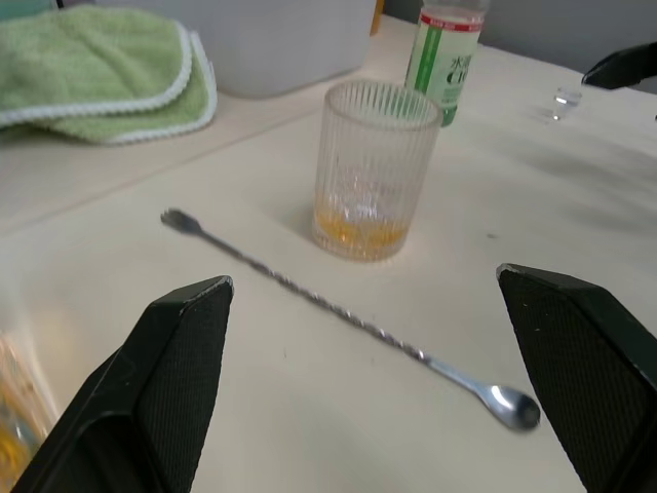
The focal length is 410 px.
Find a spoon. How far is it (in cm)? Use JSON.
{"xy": [511, 406], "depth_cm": 19.7}
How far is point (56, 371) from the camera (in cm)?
19.5
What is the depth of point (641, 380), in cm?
5.8
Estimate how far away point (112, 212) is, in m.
0.293
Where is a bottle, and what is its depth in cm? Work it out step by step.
Location: (450, 23)
Edge pixels: (414, 47), (468, 63)
Size in pixels = sqrt((468 - 414)**2 + (63 - 47)**2) = 56 px
Real size ~ 5.6 cm
Distance = focal length * real size / size in pixels = 410 * 5.6 / 56 = 41.0 cm
